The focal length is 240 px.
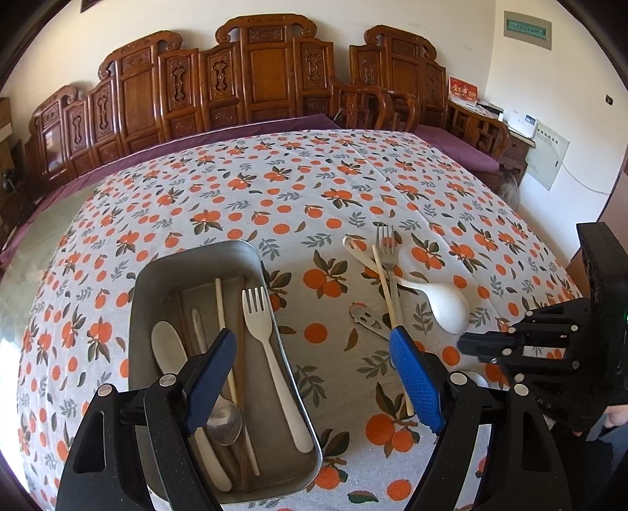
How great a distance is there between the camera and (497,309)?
235 millimetres

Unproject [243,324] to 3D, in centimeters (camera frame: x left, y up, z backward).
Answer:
(6.6, -5.3, -21.5)

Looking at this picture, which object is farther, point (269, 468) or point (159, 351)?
point (159, 351)

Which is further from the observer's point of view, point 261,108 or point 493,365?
point 261,108

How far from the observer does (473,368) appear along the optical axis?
0.19m

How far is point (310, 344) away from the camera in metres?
0.21

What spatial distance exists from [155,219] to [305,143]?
0.39 metres

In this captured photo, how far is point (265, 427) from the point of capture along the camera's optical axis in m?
0.16

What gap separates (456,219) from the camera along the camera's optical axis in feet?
1.16

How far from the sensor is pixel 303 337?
21.4 centimetres

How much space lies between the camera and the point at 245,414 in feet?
0.54

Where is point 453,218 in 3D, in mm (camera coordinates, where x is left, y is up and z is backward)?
(-235, 82, -352)

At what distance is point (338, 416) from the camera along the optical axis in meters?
0.17

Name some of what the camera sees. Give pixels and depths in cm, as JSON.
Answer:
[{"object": "steel spoon", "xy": [224, 422], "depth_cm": 13.6}, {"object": "metal tray", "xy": [136, 315], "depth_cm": 16.3}, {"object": "single light chopstick", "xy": [220, 308], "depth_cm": 22.2}, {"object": "pale spoon", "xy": [168, 350], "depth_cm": 17.7}, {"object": "pale fork", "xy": [271, 354], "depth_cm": 19.5}, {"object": "counter", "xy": [275, 188], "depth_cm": 38.1}]

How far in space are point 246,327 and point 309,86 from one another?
128.2 centimetres

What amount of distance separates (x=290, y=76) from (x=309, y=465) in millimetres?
1403

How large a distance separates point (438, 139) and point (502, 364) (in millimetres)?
1207

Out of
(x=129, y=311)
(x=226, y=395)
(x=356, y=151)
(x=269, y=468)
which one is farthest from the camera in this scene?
(x=356, y=151)
